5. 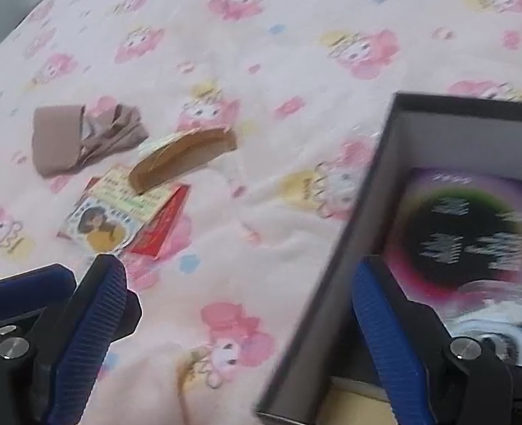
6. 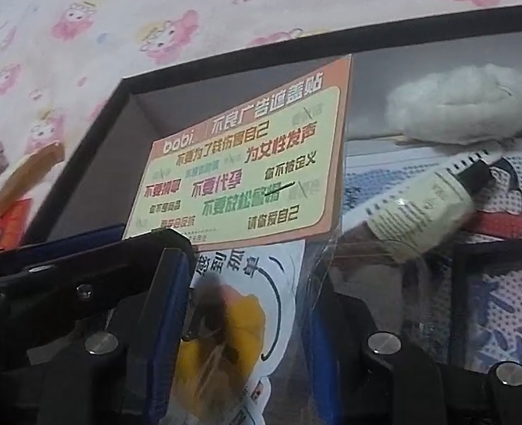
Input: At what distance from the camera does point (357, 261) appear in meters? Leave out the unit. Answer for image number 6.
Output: 0.190
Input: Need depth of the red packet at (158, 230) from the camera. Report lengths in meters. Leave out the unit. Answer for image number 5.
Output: 0.409
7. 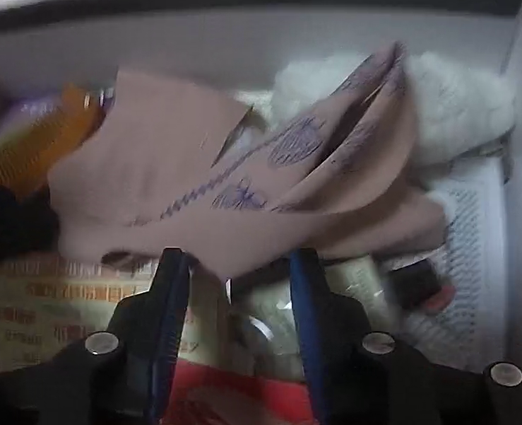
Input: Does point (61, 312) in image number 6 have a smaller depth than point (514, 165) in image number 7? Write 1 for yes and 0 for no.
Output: 1
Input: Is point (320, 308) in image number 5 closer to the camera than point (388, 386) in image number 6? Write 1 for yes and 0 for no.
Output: 0
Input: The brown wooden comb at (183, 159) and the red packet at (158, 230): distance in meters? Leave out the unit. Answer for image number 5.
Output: 0.088
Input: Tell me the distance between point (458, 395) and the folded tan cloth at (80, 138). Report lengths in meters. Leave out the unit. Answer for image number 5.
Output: 0.500
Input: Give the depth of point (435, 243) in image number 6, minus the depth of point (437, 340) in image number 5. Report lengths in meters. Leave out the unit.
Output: 0.104
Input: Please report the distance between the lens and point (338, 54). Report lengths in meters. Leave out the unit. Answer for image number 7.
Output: 0.164
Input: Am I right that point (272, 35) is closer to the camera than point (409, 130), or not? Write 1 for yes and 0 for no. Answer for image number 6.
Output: 0
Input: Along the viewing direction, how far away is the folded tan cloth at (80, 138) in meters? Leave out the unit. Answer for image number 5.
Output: 0.487
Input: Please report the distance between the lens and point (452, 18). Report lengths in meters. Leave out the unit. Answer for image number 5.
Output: 0.448
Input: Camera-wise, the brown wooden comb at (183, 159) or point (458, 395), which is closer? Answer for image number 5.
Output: point (458, 395)
